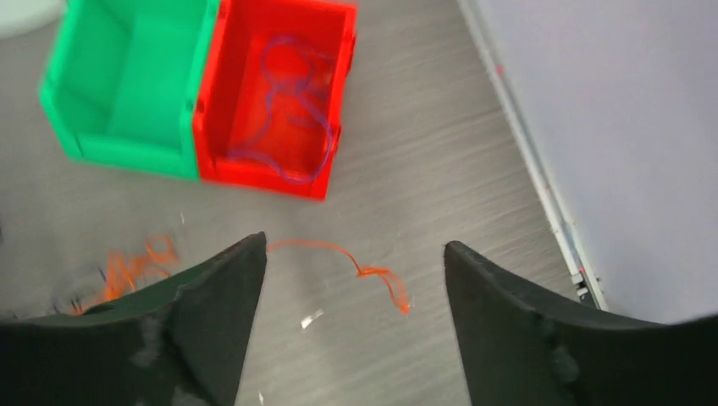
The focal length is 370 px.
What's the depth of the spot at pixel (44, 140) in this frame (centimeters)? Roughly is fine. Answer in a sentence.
Looking through the camera, the spot at pixel (44, 140) is about 36 centimeters away.
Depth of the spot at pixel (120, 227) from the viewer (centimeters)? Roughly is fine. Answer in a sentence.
In camera coordinates, the spot at pixel (120, 227) has a depth of 36 centimeters.
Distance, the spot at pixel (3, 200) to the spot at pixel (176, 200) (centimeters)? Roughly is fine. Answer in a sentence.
The distance of the spot at pixel (3, 200) from the spot at pixel (176, 200) is about 16 centimeters.
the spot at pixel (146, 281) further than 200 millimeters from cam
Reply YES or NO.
YES
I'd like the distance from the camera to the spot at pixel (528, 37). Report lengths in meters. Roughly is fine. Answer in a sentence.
In camera coordinates, the spot at pixel (528, 37) has a depth of 0.42 meters.
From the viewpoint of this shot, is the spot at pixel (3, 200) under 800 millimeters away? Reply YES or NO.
YES
